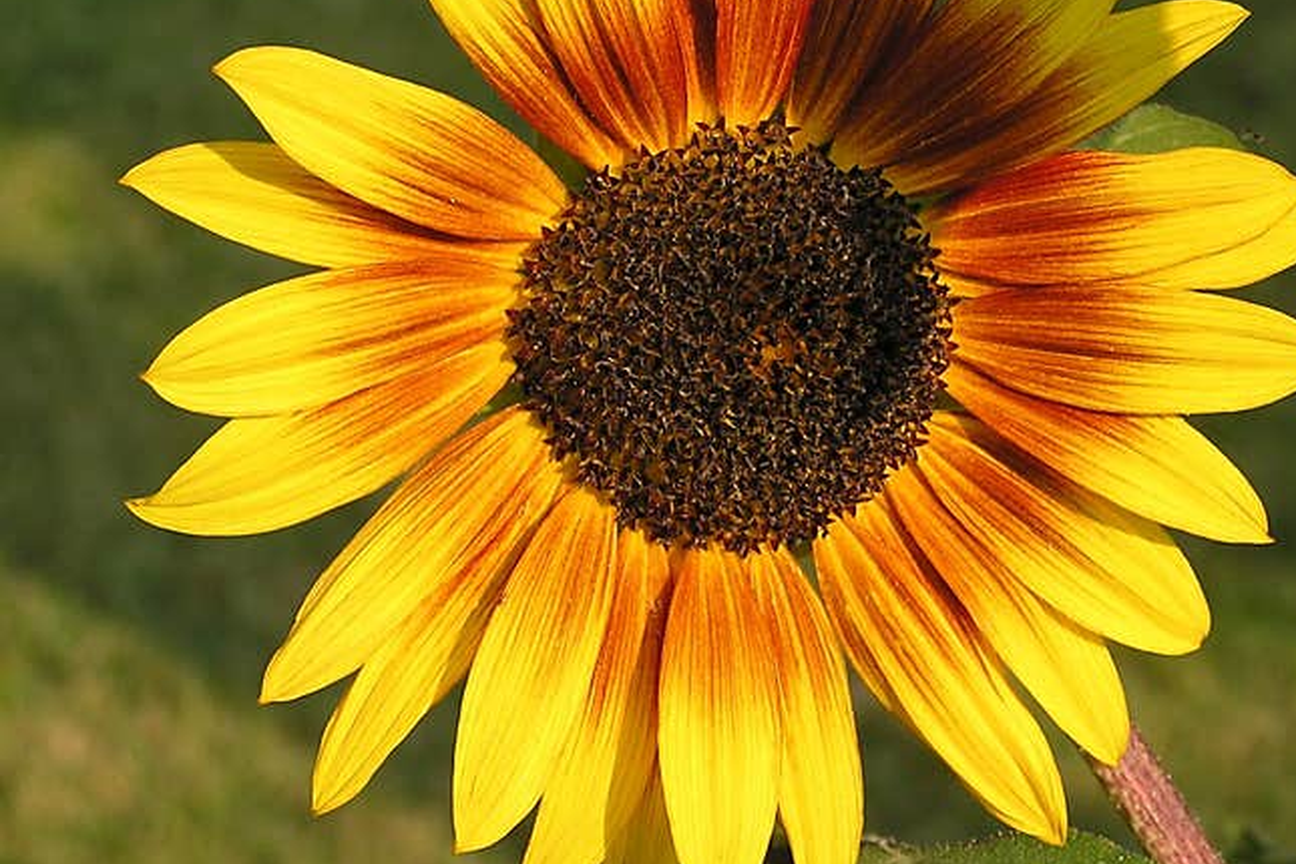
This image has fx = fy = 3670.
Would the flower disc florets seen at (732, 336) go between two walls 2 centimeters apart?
No.
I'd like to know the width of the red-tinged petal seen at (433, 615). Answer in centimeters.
1.5 centimeters.
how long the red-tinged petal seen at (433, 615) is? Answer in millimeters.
51 millimeters.
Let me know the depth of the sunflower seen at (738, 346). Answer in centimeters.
45.7 centimeters.
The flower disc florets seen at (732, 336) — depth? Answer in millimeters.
457 millimeters.
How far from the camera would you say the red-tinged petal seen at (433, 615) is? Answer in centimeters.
42.7 centimeters.
